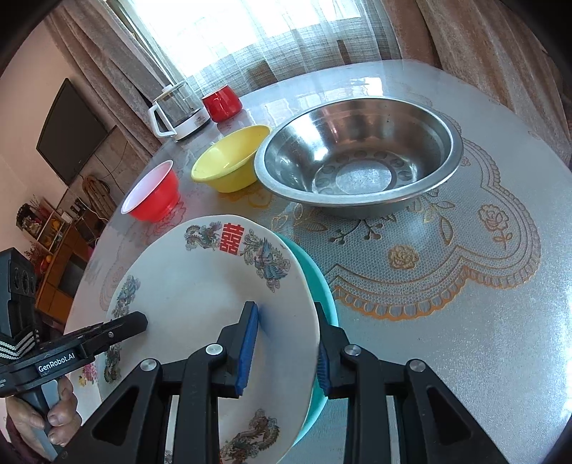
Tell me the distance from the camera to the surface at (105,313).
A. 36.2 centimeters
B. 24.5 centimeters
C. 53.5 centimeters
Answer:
B.
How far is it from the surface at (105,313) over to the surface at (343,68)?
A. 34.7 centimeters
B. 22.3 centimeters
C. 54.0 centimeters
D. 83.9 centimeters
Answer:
D.
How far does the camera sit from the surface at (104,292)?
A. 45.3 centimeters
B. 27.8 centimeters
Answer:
B.
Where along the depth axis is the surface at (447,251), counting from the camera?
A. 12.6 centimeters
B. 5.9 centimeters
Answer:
A.
